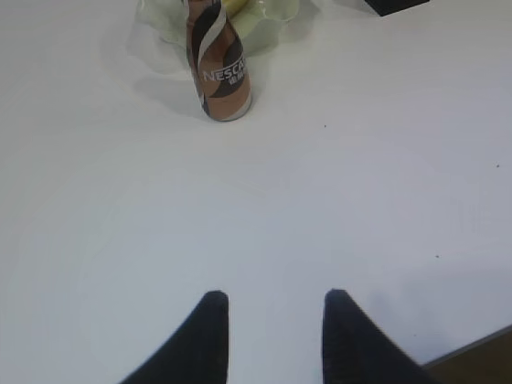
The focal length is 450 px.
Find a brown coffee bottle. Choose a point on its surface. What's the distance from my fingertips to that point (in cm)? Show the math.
Where the fingertips would meet: pixel (275, 323), depth ≈ 12.0 cm
Brown coffee bottle: pixel (216, 58), depth ≈ 43.5 cm
Ahead = object depth − fingertip depth = 43.5 − 12.0 = 31.5 cm
Right of the fingertips ≈ -5.1 cm
Down from the fingertips ≈ -17.2 cm
Total distance = √(ahead² + right² + down²) = √(31.5² + (-5.1)² + (-17.2)²) = 36.3 cm
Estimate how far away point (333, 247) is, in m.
0.38
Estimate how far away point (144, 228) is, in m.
0.42
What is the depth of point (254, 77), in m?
0.54
